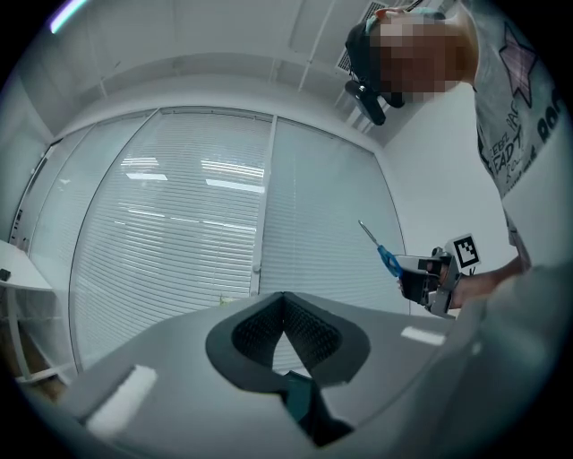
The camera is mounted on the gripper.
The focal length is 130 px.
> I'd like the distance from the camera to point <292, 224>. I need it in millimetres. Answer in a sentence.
From the viewpoint of this photo, point <292, 224> is 667 millimetres away.
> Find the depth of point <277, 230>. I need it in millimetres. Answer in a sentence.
From the lens, point <277, 230> is about 635 millimetres away.
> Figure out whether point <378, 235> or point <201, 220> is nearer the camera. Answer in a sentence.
Between point <201, 220> and point <378, 235>, the lens is nearest to point <201, 220>.
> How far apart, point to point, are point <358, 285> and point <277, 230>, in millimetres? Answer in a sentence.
As the crow flies, point <358, 285> to point <277, 230> is 533 millimetres.
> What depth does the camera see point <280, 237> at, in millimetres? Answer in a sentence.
The distance between the lens and point <280, 237> is 629 millimetres.
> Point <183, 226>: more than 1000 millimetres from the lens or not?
No.
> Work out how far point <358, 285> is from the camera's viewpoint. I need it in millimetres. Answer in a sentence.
From the viewpoint of this photo, point <358, 285> is 654 millimetres away.
